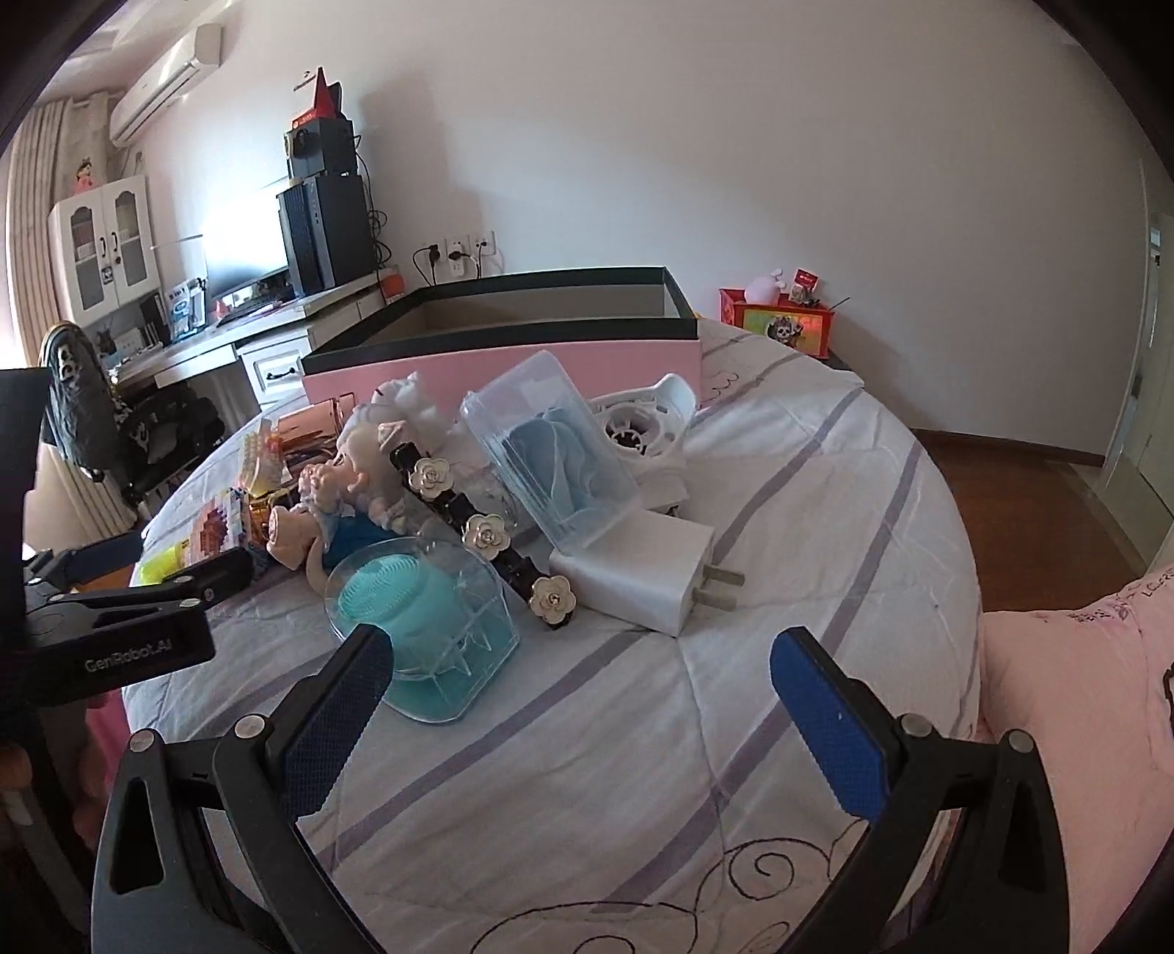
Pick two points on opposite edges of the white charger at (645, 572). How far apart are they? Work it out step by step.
Actual size ≈ 3.9 cm
Edges: (631, 622), (663, 515)
Size in pixels = sqrt((663 - 631)^2 + (622 - 515)^2) = 112 px
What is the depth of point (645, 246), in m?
1.243
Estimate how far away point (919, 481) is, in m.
0.193
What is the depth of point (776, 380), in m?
0.302
